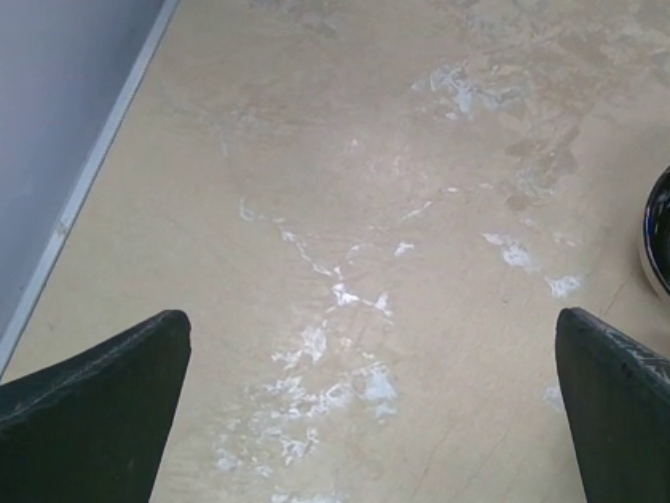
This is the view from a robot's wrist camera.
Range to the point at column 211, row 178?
approximately 43.1 centimetres
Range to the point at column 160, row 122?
approximately 44.5 centimetres
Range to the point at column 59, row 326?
approximately 42.4 centimetres
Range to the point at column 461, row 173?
approximately 40.8 centimetres
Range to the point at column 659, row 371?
approximately 9.7 centimetres
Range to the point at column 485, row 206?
approximately 40.1 centimetres
